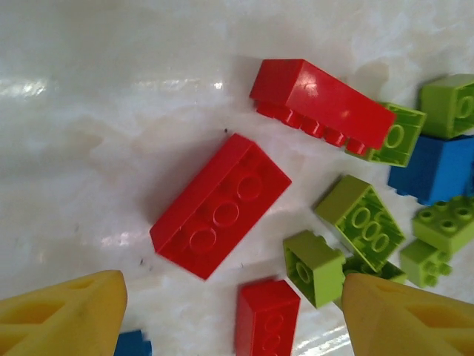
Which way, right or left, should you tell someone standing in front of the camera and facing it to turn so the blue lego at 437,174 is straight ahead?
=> left
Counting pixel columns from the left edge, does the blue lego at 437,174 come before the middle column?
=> no
